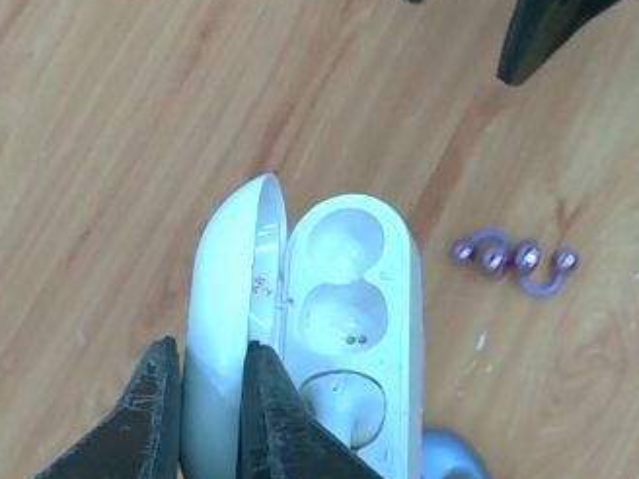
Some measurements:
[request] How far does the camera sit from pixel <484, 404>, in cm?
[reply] Around 41.2 centimeters
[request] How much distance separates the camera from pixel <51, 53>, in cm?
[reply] Around 54.5 centimeters
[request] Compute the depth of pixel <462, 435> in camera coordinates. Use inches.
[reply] Around 16.1 inches
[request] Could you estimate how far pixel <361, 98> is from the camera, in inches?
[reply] Around 19.0 inches
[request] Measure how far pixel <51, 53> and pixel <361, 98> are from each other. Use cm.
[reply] Around 21.4 centimeters
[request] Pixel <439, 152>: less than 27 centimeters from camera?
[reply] No
